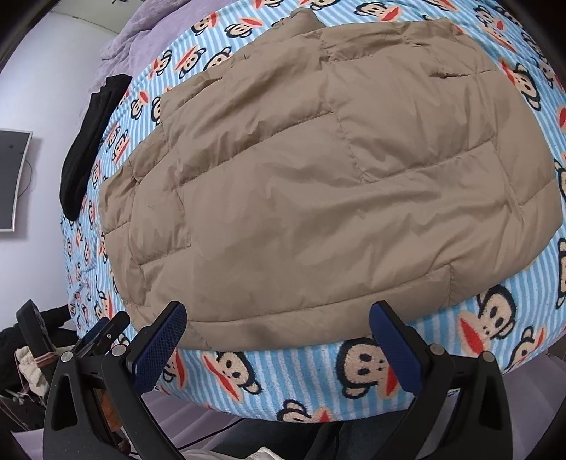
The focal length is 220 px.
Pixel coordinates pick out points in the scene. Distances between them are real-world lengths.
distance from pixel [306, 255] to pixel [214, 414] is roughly 78.6 cm
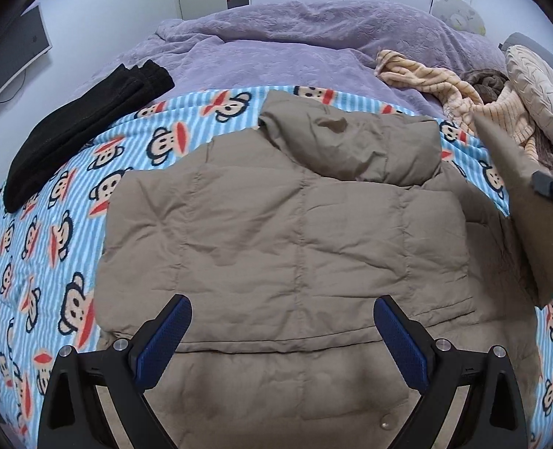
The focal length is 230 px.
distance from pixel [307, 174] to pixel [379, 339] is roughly 17.1 cm
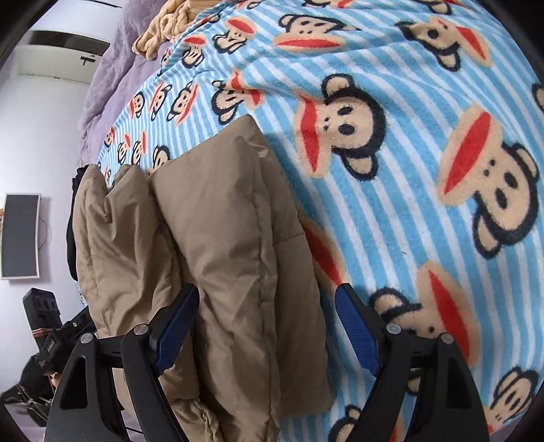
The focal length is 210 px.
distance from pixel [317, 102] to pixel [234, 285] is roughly 14.2 cm
